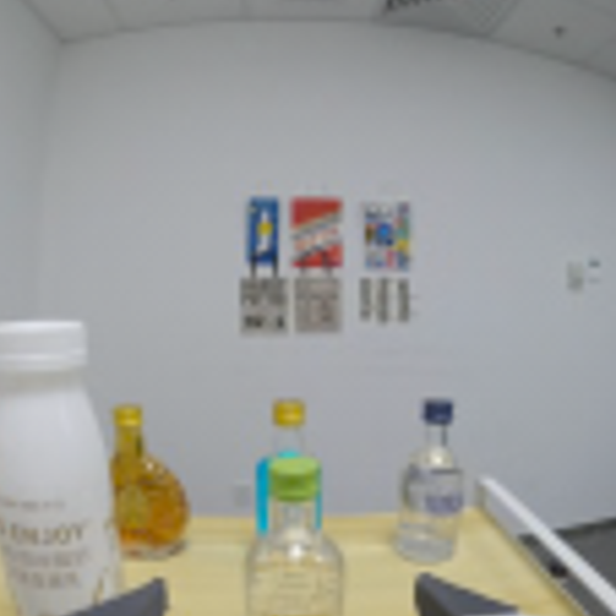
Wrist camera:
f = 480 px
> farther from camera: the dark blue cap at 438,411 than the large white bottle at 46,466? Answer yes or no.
Yes.
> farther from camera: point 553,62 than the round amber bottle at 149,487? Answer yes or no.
Yes.
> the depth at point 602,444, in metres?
2.060 m.
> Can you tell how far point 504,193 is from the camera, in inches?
79.5 in.
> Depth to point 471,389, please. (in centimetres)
200.7 cm.
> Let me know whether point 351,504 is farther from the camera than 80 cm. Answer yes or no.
Yes.
